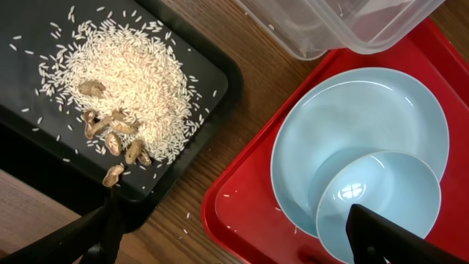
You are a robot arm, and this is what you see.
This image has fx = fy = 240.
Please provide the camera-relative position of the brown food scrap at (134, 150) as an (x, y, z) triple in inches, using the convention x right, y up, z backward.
-3.8, -0.7, -8.9
